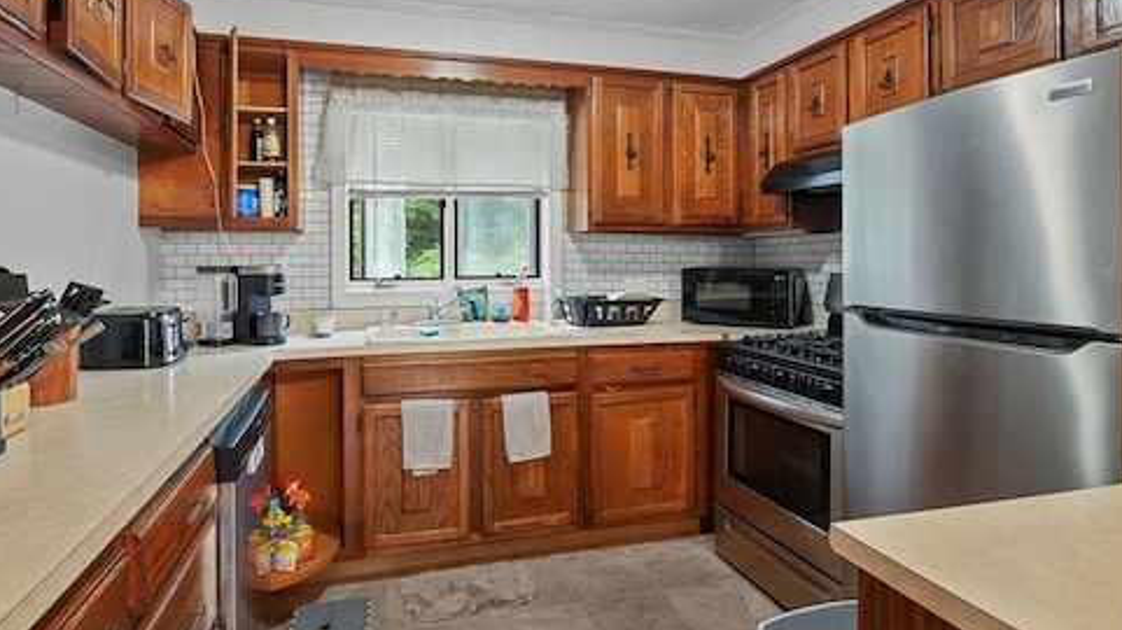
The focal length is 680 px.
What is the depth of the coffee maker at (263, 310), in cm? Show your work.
Edge pixels: (261, 265), (261, 345)
Actual size ≈ 32.8 cm
Size in the image = 345 - 265 = 80 px
Depth = focal length × actual size / size in the image = 680 × 32.8 / 80 = 278.8 cm
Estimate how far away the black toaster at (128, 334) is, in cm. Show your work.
Edge pixels: (80, 346), (189, 342)
Actual size ≈ 34.8 cm
Size in the image = √((189 - 80)² + (346 - 342)²) = 109 px
Depth = focal length × actual size / size in the image = 680 × 34.8 / 109 = 217.1 cm
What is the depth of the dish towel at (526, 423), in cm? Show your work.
Edge pixels: (526, 392), (526, 462)
Actual size ≈ 29.2 cm
Size in the image = 462 - 392 = 70 px
Depth = focal length × actual size / size in the image = 680 × 29.2 / 70 = 283.7 cm
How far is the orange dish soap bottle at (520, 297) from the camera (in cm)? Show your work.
Edge pixels: (523, 266), (523, 322)
Actual size ≈ 29.4 cm
Size in the image = 322 - 266 = 56 px
Depth = focal length × actual size / size in the image = 680 × 29.4 / 56 = 357.0 cm
